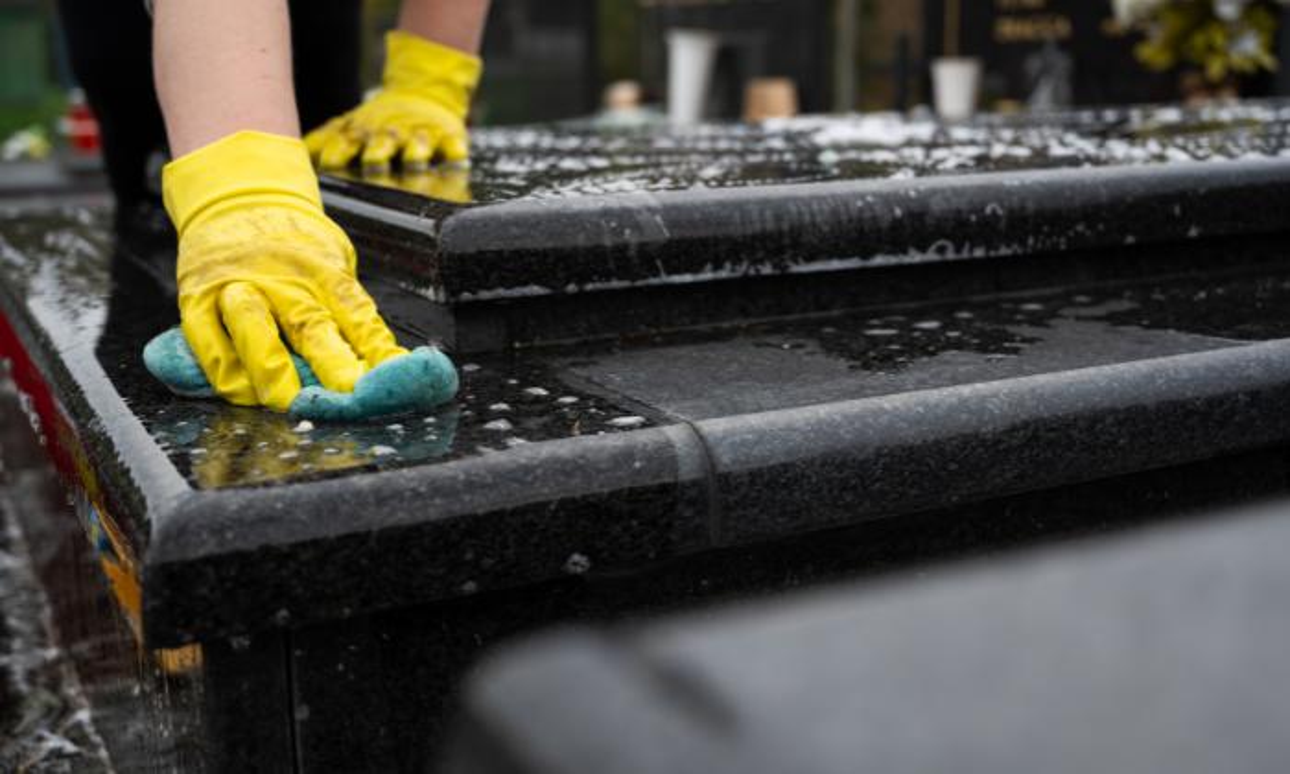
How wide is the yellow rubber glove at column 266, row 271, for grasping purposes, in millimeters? 112
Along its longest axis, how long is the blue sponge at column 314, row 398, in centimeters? 18.4
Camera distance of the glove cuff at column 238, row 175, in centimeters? 136.2
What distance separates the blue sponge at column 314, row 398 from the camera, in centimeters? 125.5
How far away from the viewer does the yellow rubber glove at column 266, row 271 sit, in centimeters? 131.7
